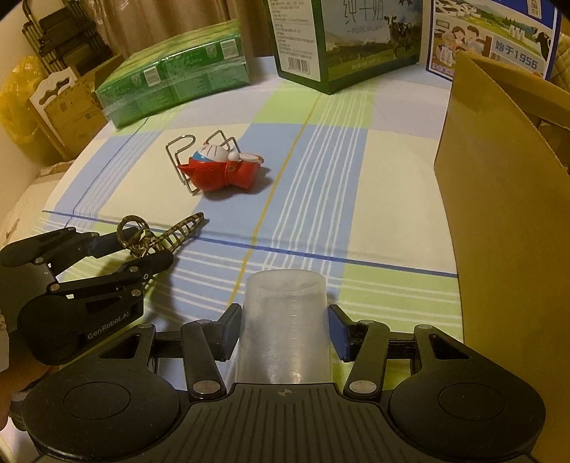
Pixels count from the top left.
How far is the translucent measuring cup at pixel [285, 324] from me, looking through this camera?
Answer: 12cm
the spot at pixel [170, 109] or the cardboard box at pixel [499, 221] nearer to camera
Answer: The cardboard box at pixel [499, 221]
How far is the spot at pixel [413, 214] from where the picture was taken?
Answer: 21cm
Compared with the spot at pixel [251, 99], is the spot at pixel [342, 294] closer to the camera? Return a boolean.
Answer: True
